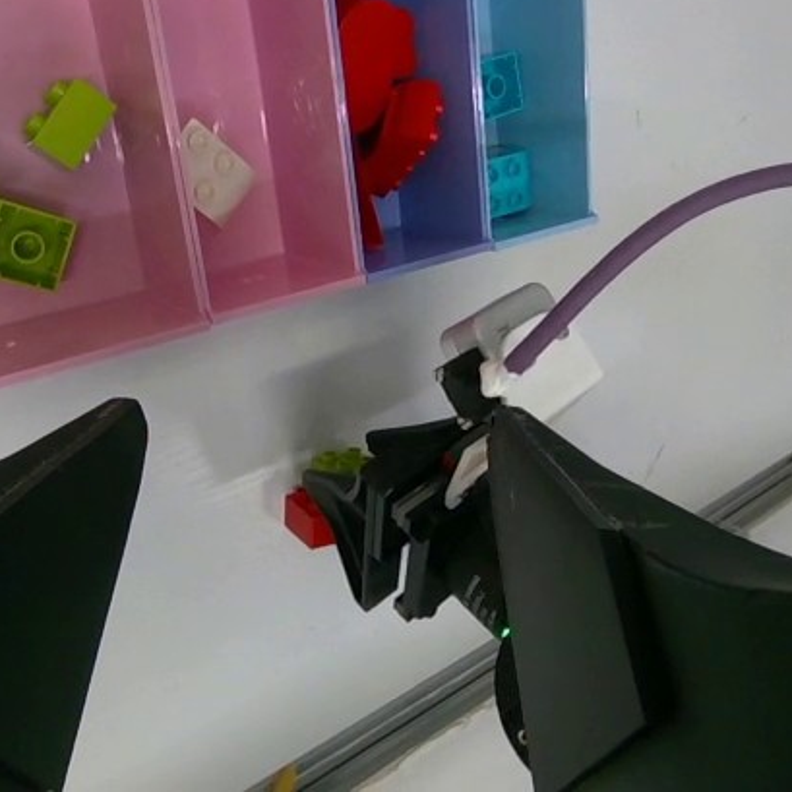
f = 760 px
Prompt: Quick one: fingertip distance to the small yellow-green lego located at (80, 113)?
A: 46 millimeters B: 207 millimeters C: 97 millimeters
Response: B

